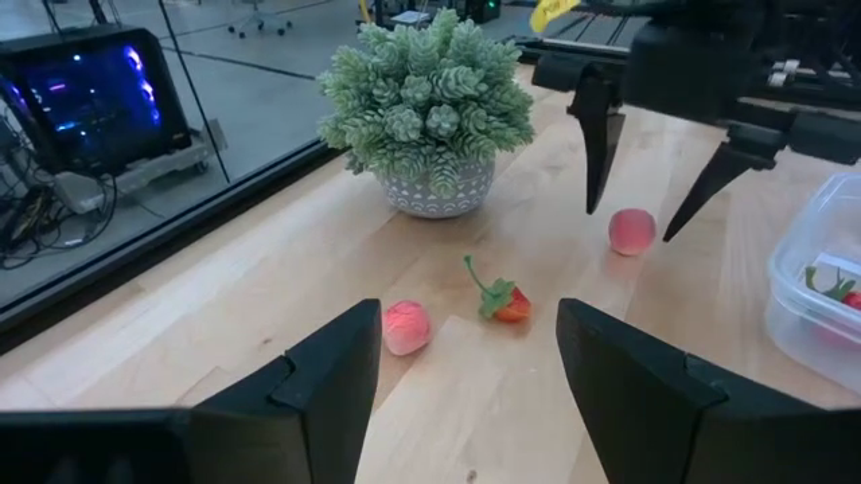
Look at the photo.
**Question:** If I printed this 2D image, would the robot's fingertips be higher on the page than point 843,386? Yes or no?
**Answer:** yes

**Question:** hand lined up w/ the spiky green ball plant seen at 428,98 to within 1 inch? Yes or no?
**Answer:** no

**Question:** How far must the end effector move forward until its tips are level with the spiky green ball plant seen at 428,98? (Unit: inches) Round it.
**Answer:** 7 inches

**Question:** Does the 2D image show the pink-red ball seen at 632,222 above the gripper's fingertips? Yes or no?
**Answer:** yes

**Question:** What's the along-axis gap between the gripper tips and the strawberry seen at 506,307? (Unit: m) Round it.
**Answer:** 0.13 metres

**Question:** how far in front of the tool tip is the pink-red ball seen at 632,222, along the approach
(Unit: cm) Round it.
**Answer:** 19 centimetres

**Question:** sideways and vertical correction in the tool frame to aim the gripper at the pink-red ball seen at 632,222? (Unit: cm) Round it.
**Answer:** right: 13 centimetres, down: 3 centimetres

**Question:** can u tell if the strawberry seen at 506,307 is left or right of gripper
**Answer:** right

